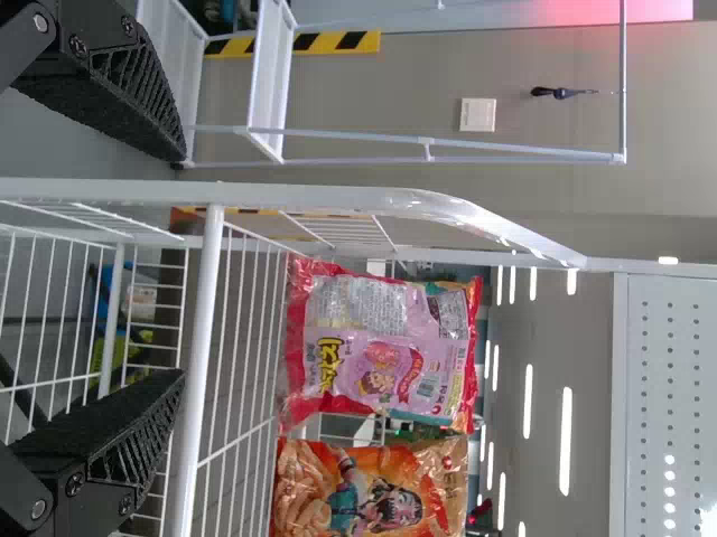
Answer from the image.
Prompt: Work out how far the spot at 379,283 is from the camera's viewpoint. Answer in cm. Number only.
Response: 50

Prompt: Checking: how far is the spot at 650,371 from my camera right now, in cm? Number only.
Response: 47

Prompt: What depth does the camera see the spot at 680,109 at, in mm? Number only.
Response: 1402

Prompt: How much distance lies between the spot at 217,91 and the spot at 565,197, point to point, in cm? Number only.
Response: 136

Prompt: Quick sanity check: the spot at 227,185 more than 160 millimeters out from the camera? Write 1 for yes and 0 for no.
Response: 1

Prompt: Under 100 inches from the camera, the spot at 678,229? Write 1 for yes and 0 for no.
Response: 1

